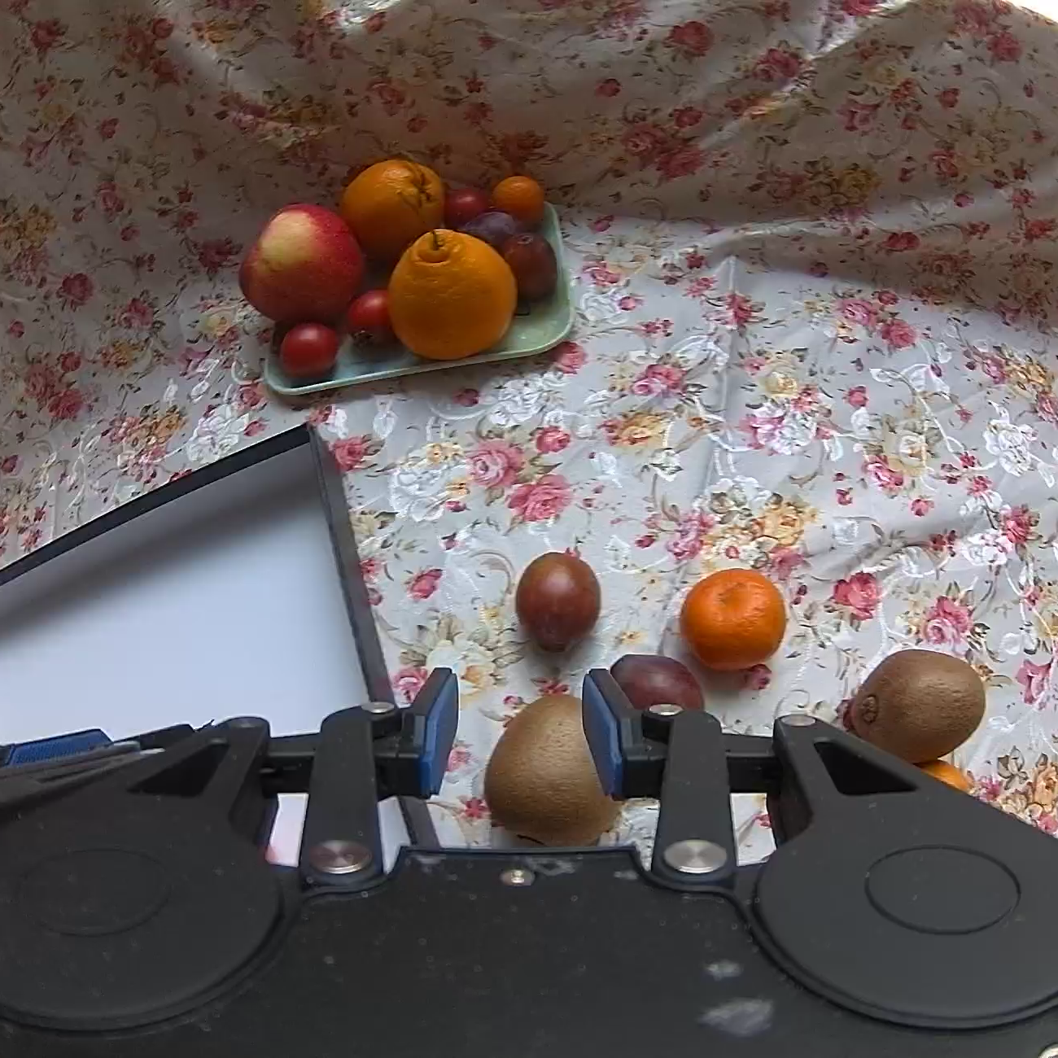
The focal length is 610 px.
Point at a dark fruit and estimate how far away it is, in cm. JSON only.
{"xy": [556, 601], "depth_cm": 23.5}
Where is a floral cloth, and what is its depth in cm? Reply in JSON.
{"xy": [859, 237], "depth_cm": 30.2}
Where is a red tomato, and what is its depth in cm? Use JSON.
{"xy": [308, 354], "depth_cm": 31.8}
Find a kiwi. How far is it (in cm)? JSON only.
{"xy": [918, 706], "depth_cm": 18.2}
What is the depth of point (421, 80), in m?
0.30
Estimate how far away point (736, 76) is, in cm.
26.3
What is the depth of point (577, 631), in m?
0.24
